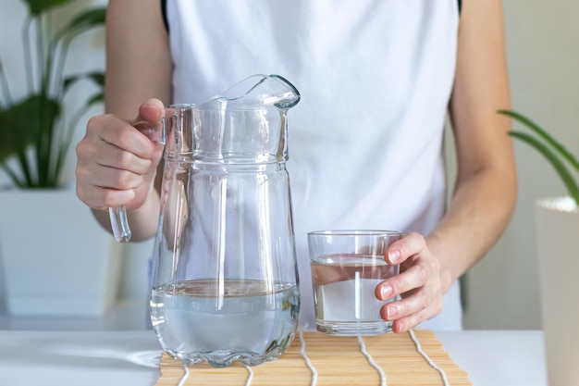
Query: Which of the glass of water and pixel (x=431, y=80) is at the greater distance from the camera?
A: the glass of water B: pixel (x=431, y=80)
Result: B
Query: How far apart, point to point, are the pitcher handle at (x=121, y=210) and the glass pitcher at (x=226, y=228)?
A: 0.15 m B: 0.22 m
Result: A
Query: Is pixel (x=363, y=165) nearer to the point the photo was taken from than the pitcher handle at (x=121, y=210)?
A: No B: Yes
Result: A
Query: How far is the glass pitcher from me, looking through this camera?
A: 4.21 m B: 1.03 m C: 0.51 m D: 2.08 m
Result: B
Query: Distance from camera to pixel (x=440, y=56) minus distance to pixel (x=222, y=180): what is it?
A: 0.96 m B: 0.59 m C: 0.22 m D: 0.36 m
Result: B
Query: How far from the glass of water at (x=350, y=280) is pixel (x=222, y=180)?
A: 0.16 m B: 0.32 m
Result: A
